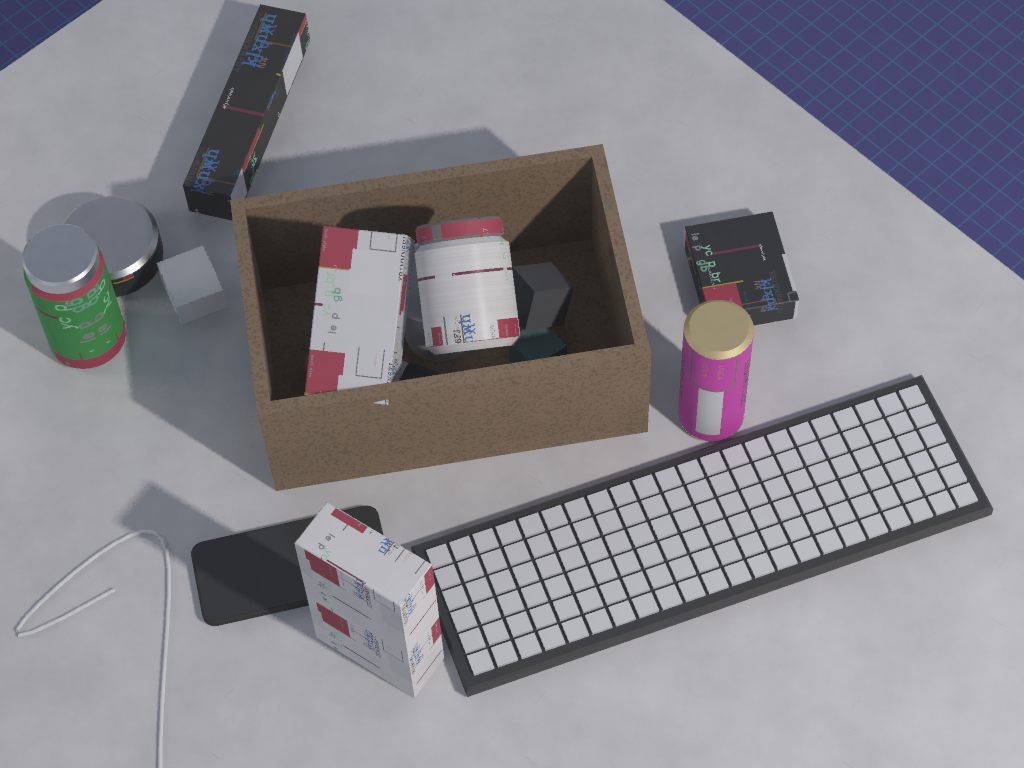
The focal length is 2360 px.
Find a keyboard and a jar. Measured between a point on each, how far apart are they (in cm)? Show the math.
Keyboard: pixel (699, 533), depth ≈ 182.1 cm
Jar: pixel (73, 296), depth ≈ 183.8 cm
Gap in the image plane ≈ 52.0 cm
Depth gap = 183.8 - 182.1 = 1.7 cm
Distance = √(gap in the image plane² + depth gap²) = √(52.0² + 1.7²) = 52.0 cm
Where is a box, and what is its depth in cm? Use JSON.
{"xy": [371, 599], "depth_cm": 166.1}
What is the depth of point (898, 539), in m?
1.817
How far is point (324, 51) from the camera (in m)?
2.095
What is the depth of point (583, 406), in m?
1.836
